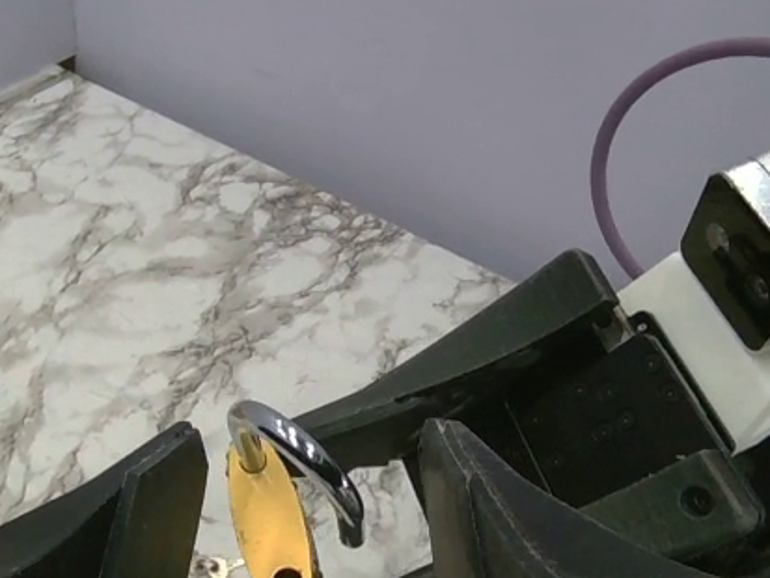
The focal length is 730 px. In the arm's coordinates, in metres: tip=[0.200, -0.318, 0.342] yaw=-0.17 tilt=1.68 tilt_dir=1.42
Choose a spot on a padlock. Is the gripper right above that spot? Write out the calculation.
Padlock: pixel (273, 532)
Spot straight below the gripper: (284, 545)
Offset right in the picture ≈ -0.004 m
Offset up in the picture ≈ 0.003 m
Picture right, in the arm's axes = (cos(yaw), sin(yaw)) = (cos(-0.17), sin(-0.17)) = (0.986, -0.169)
Picture up, in the arm's axes = (-sin(yaw), cos(yaw)) = (0.169, 0.986)
Move = offset right · picture right + offset up · picture up = -0.004 · (0.986, -0.169) + 0.003 · (0.169, 0.986) = (-0.003, 0.004) m
Target = tip + move = (0.200, -0.318) + (-0.003, 0.004) = (0.197, -0.314) m
Distance to move = √((-0.003)² + 0.004²) = 0.005 m
Lined up (within 0.02 m)? 0.005 < 0.02, so yes
